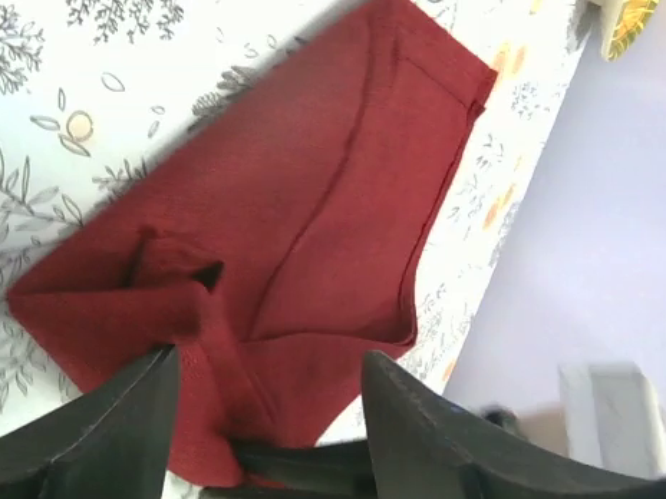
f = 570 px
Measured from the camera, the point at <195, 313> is 17 centimetres away.
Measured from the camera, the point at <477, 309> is 69 centimetres away.
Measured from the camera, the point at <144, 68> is 15 centimetres away.
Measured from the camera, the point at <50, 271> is 14 centimetres away.
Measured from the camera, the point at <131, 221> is 16 centimetres away.
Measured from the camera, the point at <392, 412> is 11 centimetres away.
